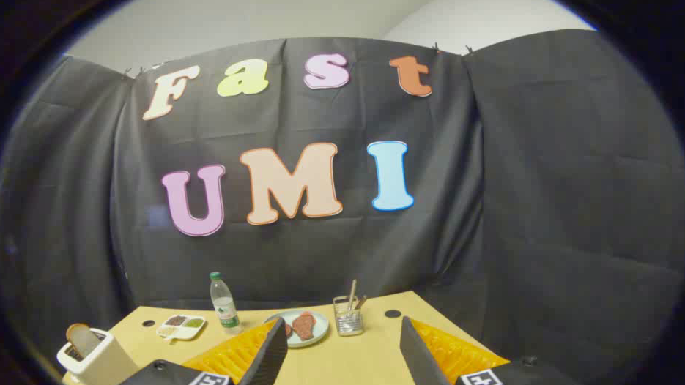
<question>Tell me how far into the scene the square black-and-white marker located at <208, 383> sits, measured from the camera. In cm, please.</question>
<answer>4.8cm</answer>
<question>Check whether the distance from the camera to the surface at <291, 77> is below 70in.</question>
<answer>Yes</answer>
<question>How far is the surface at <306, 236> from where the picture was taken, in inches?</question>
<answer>36.3in</answer>
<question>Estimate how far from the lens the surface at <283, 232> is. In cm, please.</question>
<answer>91.3cm</answer>
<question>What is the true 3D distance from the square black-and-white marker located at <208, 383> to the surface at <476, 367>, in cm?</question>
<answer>11.0cm</answer>
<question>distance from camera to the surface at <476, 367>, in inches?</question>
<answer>2.5in</answer>
